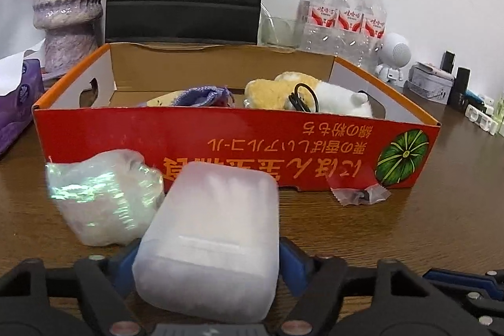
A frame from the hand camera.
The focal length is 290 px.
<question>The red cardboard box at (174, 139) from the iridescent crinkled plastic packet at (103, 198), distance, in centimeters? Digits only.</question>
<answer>6</answer>
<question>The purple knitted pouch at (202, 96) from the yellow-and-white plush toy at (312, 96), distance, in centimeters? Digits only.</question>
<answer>13</answer>
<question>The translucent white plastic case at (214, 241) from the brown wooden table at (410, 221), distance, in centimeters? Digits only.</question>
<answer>18</answer>
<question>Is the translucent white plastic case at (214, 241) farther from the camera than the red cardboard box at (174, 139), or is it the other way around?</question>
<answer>red cardboard box</answer>
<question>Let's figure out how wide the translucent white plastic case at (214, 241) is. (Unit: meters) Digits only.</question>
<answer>0.06</answer>
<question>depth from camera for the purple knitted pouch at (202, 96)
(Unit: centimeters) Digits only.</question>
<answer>20</answer>
